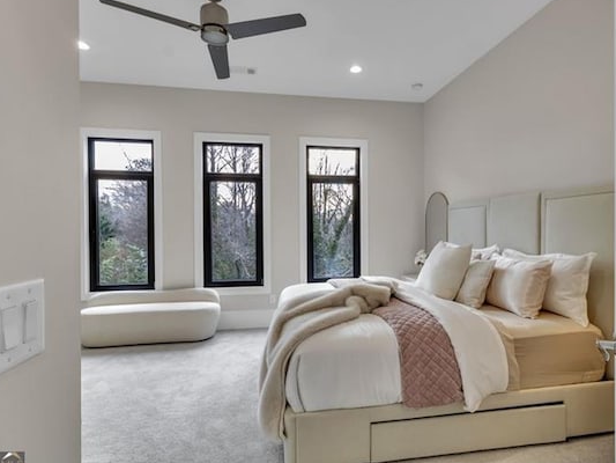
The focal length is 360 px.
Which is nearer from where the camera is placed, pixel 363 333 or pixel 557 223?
pixel 363 333

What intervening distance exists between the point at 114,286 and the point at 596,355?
4.66 metres

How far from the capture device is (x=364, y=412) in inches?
73.6

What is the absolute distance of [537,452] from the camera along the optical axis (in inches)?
77.6

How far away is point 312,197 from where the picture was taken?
15.7 feet

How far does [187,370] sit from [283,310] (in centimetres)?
142

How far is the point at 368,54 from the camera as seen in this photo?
3.51m

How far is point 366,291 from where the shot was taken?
2416 millimetres

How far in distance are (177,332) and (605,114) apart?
4.18 m

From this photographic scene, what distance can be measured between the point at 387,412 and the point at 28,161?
1.88 m

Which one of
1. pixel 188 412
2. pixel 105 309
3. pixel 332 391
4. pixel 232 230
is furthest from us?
pixel 232 230

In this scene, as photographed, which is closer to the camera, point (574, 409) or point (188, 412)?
point (574, 409)

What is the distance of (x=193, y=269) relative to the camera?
447cm

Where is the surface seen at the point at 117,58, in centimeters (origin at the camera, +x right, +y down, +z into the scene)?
(-189, -172, 366)

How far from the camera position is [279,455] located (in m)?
2.03

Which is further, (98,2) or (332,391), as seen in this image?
(98,2)

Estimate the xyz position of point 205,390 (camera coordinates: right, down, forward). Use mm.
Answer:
(-795, 1237, 2851)

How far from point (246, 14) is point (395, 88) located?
2.17 m

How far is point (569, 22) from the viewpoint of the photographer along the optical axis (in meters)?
2.52

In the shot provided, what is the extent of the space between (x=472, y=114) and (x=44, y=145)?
3978 mm

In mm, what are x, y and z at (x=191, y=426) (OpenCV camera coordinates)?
(-740, 1243, 2342)

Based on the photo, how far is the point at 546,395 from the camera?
2013 millimetres

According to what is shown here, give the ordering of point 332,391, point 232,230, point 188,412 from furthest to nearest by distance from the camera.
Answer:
point 232,230, point 188,412, point 332,391
